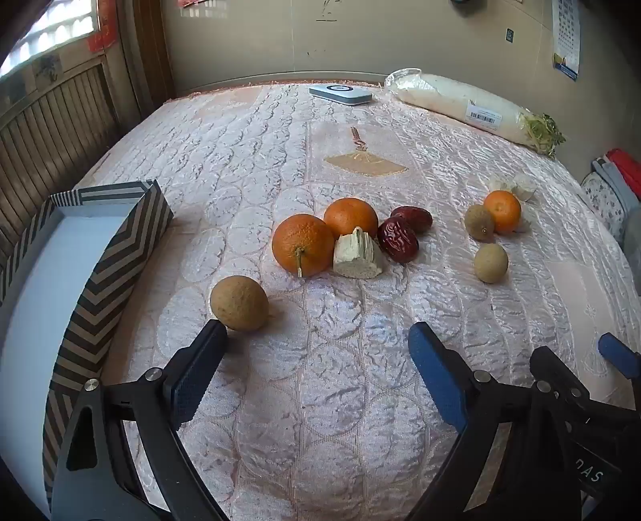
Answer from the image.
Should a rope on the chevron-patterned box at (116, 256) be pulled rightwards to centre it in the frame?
Yes.
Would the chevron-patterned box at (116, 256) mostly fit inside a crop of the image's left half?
Yes.
